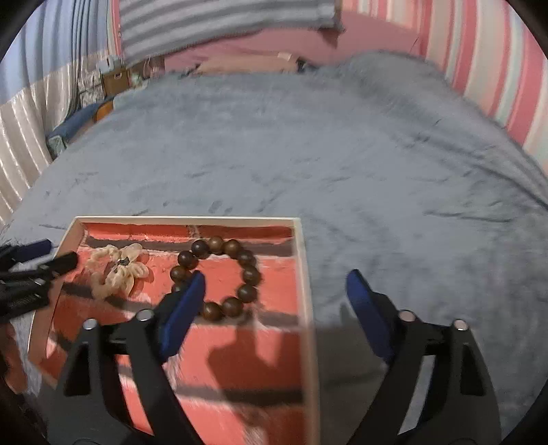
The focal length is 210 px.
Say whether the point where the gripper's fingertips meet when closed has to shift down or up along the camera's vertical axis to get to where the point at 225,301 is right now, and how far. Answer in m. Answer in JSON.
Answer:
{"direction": "down", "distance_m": 0.039}

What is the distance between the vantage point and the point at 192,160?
358mm

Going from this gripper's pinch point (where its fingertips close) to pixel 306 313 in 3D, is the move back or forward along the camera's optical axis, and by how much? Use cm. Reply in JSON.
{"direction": "forward", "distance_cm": 3.1}

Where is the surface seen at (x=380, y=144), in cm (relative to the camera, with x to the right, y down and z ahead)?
(23.7, -16.4, 41.6)

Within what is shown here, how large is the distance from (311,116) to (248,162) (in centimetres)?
27.6

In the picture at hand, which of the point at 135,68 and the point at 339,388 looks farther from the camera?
the point at 135,68

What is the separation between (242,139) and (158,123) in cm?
31.3

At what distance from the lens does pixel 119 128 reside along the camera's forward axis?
515 millimetres

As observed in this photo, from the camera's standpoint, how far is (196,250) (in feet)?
0.71

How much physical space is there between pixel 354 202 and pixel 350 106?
1.601 ft

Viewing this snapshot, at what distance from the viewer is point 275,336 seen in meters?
0.17

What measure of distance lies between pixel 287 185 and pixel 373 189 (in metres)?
0.14

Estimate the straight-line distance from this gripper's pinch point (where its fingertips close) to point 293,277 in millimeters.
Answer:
90

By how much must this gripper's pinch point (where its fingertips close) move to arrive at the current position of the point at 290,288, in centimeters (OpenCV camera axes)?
(1.5, 3.5, 7.6)

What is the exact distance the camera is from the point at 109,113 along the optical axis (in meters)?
0.67

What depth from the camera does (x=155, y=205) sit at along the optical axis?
0.923 ft

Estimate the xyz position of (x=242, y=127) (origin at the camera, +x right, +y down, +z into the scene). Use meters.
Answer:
(-0.074, -0.205, 0.450)

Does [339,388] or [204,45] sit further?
[204,45]

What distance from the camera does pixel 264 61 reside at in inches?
42.20

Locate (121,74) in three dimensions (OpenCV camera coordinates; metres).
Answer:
(-1.412, -1.324, 1.211)

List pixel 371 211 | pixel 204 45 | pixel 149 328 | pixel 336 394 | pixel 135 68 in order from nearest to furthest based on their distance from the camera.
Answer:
pixel 149 328
pixel 336 394
pixel 371 211
pixel 204 45
pixel 135 68

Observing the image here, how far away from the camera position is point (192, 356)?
0.500ft

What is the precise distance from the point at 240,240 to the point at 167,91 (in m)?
0.94

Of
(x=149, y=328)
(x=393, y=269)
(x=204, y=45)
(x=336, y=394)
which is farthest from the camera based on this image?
(x=204, y=45)

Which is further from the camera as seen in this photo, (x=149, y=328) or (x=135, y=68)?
(x=135, y=68)

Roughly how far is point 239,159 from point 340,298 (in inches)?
10.92

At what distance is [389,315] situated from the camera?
74 mm
